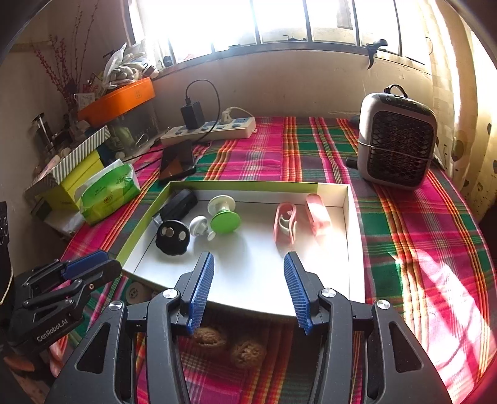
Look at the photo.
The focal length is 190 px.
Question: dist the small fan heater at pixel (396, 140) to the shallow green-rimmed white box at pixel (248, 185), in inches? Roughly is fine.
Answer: Looks like 8 in.

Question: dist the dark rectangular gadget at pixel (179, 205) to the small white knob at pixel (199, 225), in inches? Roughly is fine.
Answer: Looks like 2 in.

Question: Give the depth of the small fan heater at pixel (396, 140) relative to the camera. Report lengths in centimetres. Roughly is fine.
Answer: Roughly 18 cm.

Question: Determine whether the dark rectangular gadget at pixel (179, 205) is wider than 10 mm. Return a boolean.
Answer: True

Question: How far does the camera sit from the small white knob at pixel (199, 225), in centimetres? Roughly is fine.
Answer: I'd say 21 cm.

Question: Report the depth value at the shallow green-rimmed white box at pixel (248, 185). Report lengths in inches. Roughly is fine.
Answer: Approximately 9 in.

